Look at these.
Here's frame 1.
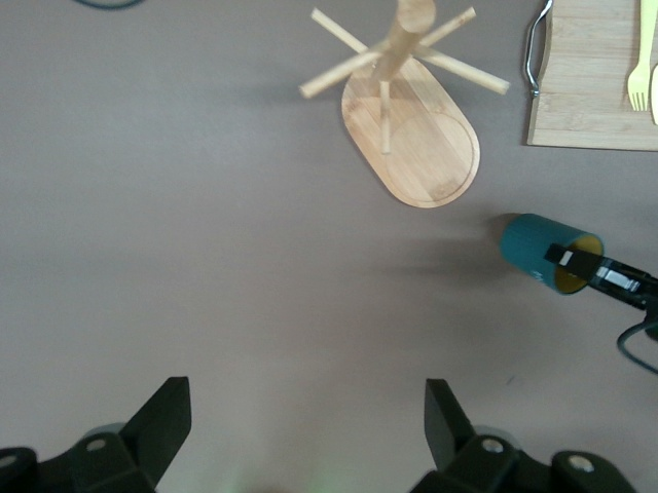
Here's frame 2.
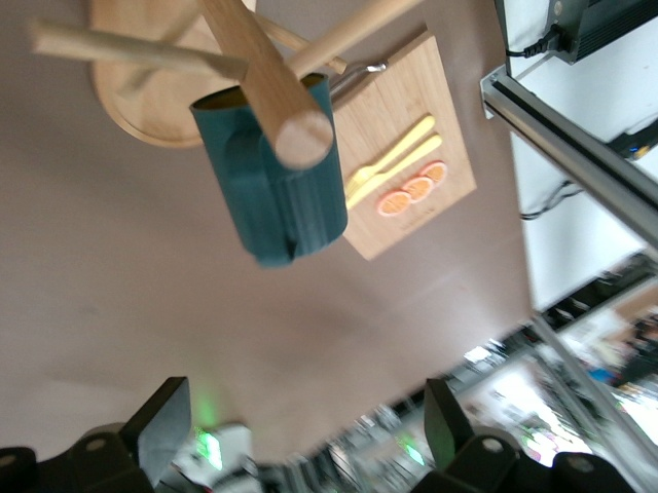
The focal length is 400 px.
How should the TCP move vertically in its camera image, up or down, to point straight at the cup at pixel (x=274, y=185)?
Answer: Should be up.
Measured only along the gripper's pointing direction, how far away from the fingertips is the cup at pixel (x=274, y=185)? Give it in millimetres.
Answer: Roughly 35 mm.
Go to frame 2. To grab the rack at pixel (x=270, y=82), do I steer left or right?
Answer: It's left for the rack at pixel (x=270, y=82).
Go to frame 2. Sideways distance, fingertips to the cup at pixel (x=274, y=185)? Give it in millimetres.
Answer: Maybe 18 mm left.
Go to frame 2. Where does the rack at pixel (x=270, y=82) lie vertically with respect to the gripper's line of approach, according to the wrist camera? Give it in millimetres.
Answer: 131 mm up in the tool frame.
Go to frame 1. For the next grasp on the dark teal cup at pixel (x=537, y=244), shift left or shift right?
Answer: I'm going with right.
